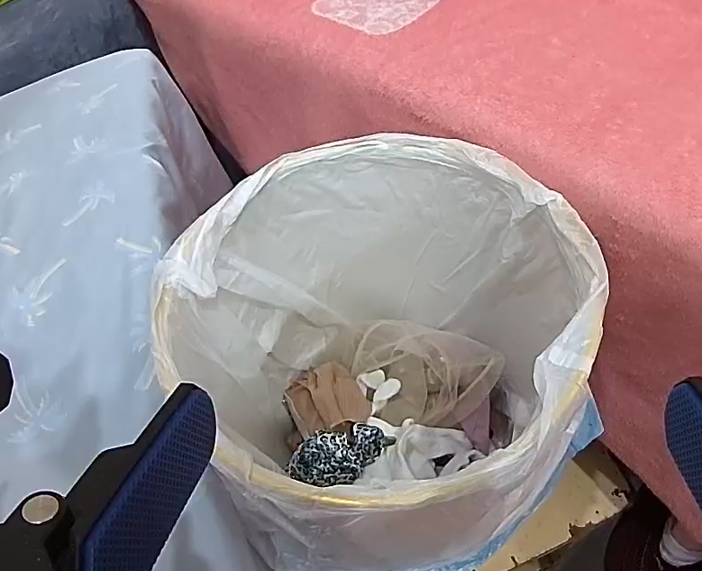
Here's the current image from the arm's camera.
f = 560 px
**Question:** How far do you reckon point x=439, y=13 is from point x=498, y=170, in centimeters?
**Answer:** 19.9 centimeters

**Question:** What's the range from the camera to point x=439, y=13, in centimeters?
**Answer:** 44.5 centimeters

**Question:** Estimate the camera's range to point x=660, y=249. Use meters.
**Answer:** 0.275 meters

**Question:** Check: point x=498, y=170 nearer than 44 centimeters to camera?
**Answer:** yep

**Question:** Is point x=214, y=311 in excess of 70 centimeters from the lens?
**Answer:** nope

